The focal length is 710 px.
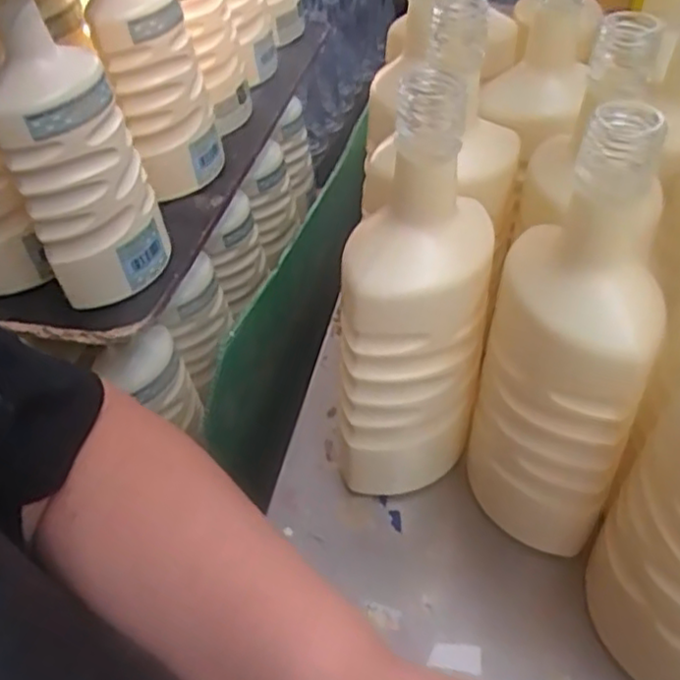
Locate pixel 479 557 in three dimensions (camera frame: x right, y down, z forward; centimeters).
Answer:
(8.5, 13.2, 42.9)

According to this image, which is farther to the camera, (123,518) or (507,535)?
(507,535)

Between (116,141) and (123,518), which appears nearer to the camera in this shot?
(123,518)

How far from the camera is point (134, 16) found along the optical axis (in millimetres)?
544

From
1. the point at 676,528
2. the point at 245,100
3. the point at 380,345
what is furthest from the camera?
the point at 245,100

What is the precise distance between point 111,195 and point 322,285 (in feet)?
0.580

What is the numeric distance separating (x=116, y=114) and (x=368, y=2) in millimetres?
847

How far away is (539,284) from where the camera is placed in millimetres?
327

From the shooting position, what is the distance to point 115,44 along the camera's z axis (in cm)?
54.7

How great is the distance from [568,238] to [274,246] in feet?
2.016

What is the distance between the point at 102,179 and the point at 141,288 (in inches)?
3.92

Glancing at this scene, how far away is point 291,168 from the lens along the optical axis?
3.012 ft

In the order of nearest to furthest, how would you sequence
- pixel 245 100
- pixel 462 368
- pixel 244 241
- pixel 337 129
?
pixel 462 368
pixel 245 100
pixel 244 241
pixel 337 129

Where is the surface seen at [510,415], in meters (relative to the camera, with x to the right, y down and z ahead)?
(0.090, 0.039, 0.371)

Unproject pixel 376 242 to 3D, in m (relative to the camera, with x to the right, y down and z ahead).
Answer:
(0.018, -0.047, 0.340)

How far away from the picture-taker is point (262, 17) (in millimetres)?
745

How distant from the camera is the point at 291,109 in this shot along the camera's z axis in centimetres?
91.8

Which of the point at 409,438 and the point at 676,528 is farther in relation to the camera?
the point at 409,438

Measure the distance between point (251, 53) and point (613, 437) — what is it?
579 millimetres

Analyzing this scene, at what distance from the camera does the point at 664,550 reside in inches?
12.25

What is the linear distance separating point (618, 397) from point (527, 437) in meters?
0.063

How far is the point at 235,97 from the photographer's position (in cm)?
71.2

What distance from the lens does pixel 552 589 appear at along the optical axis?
41.3 cm
